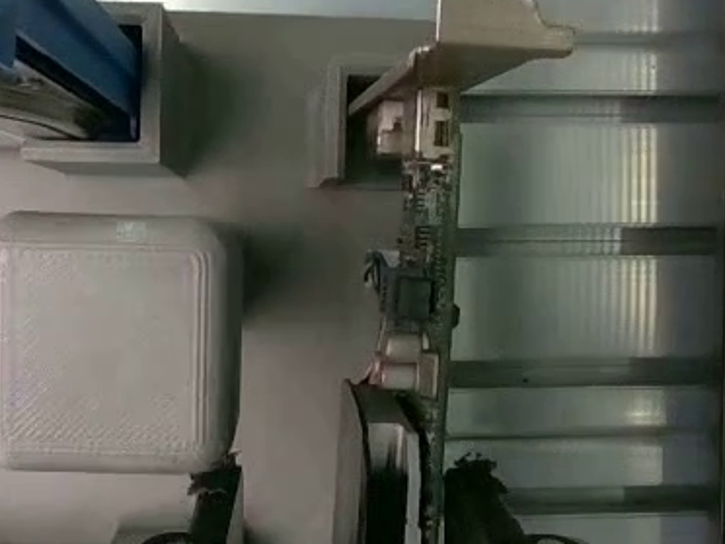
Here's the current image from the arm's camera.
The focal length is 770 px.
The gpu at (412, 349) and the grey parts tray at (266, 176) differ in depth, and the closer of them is the gpu.
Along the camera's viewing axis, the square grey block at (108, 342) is 0.081 m out.
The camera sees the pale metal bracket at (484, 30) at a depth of 0.103 m.
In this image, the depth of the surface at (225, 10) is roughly 0.221 m.
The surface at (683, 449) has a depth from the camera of 0.239 m.
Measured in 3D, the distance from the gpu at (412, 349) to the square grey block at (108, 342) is 0.081 m.
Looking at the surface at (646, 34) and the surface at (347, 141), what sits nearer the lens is the surface at (347, 141).
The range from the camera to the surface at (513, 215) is 0.232 m.
